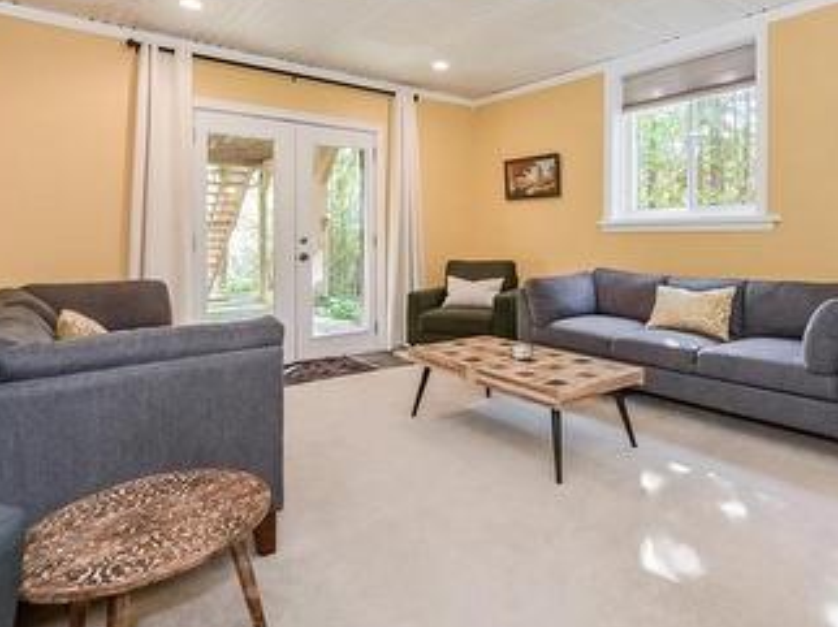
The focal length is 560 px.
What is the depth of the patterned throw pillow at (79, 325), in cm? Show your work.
Endpoints: (55, 329), (108, 330)
Physical span ≈ 22.9 cm
Apparent span = √((108 − 55)² + (330 − 329)²) = 53 px
Distance = focal length × physical span ÷ apparent span = 560 × 22.9 ÷ 53 = 242.0 cm
